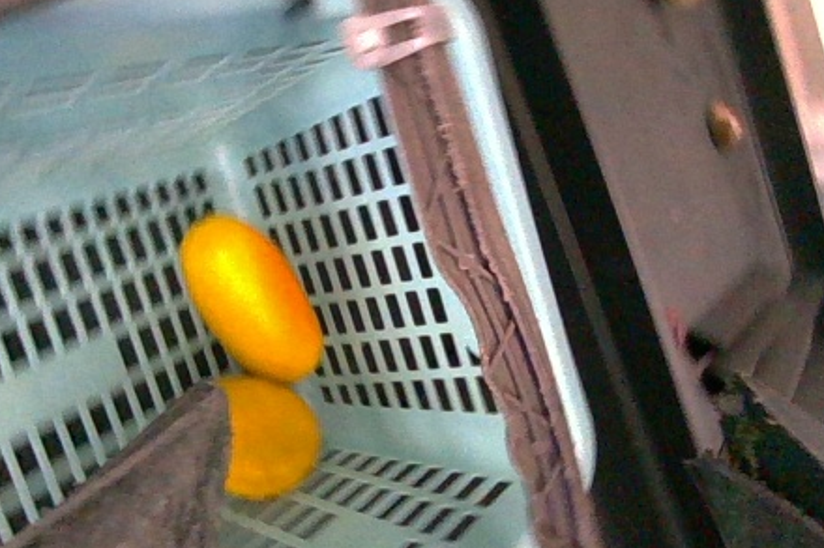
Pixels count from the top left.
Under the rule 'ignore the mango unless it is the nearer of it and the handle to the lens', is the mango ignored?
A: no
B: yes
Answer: B
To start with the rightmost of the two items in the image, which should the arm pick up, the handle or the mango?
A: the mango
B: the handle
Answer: B
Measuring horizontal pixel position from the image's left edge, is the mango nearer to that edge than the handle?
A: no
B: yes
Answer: B
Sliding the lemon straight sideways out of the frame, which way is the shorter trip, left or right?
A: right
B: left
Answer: B
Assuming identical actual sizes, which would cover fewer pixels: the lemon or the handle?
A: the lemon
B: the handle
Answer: A
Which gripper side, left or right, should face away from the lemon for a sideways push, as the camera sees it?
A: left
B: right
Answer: B
